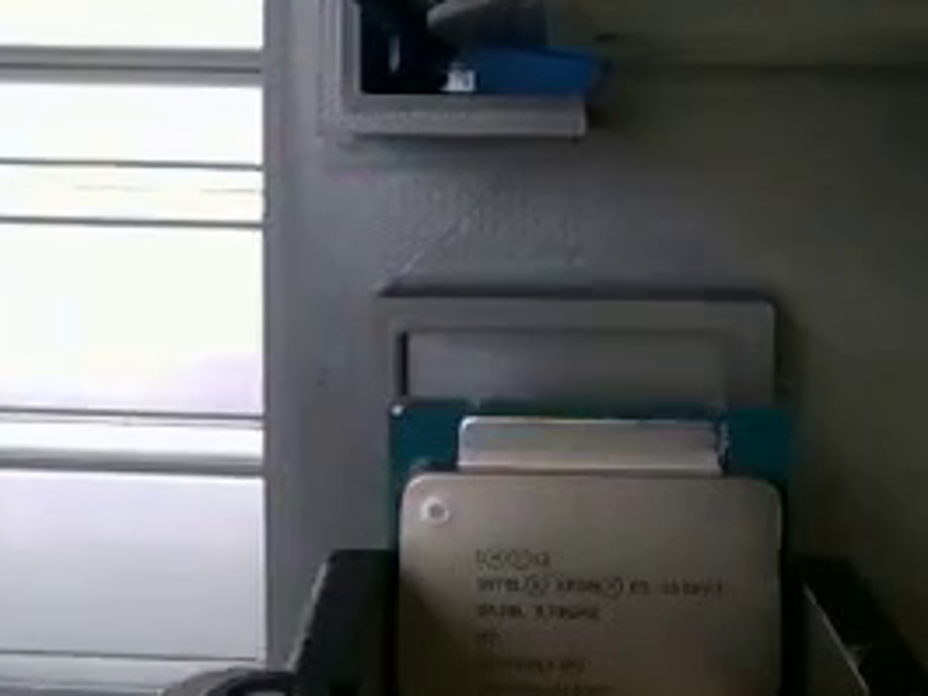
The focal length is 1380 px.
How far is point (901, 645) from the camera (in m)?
0.12
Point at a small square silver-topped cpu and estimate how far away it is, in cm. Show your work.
Location: (593, 620)
Edges: (400, 641), (779, 641)
Apparent size = 779 − 400 = 379 px
Real size ≈ 3.8 cm
Depth = focal length × real size ÷ apparent size = 1380 × 3.8 ÷ 379 = 13.8 cm
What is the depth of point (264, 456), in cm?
20.7
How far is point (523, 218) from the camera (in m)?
0.20
